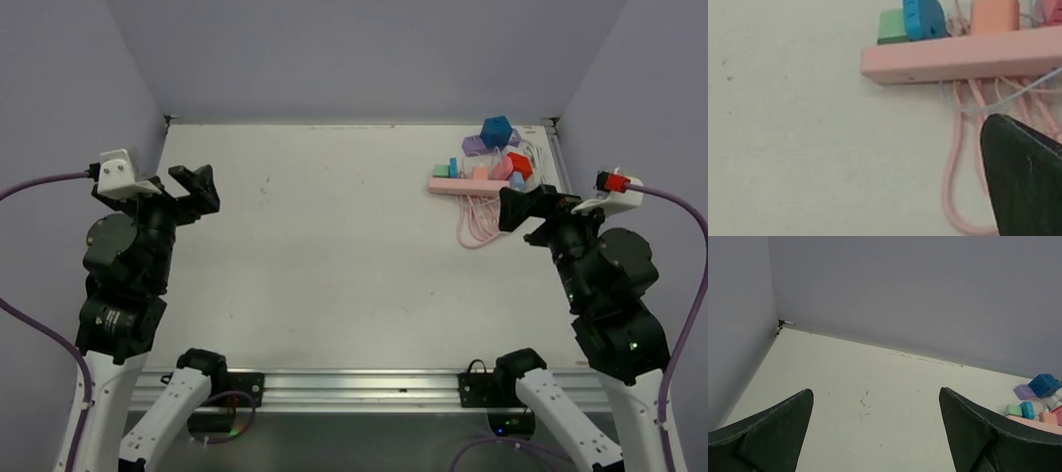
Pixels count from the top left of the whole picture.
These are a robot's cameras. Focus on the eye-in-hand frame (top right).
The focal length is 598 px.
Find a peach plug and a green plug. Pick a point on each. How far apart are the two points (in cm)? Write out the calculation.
Peach plug: at (994, 14), depth ≈ 53.7 cm
Green plug: at (891, 26), depth ≈ 59.5 cm
Gap in the image plane ≈ 8.6 cm
Depth gap = 59.5 − 53.7 = 5.8 cm
Total distance = √(gap in the image plane² + depth gap²) = √(8.6² + 5.8²) = 10.4 cm
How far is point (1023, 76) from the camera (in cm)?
54.8
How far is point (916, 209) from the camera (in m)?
0.528
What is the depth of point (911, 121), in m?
0.580
